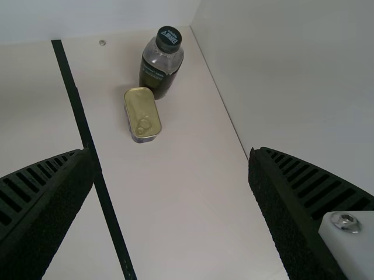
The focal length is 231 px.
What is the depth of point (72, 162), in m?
0.10
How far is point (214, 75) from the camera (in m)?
0.55
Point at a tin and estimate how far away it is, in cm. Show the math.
Location: (142, 114)
Endpoints: (127, 117), (157, 111)
Span in the image = √((157 − 127)² + (117 − 111)²) = 31 px
Actual span ≈ 5.6 cm
Distance = focal length × actual span / span in the image = 231 × 5.6 / 31 = 41.7 cm
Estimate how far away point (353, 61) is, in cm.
28.7
